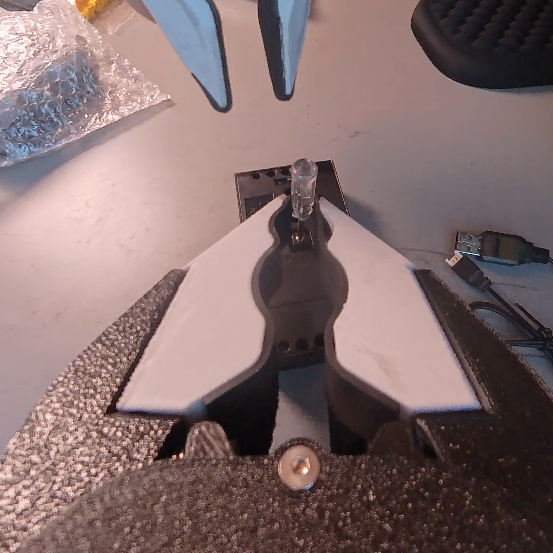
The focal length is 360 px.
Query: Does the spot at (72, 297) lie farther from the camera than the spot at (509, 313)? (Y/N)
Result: Y
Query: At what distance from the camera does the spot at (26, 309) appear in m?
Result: Estimated at 0.197 metres.
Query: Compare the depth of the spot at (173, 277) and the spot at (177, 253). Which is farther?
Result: The farther one is the spot at (177, 253).
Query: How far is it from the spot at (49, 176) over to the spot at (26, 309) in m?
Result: It comes to 0.089 metres.
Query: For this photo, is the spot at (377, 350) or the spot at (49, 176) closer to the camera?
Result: That's the spot at (377, 350).
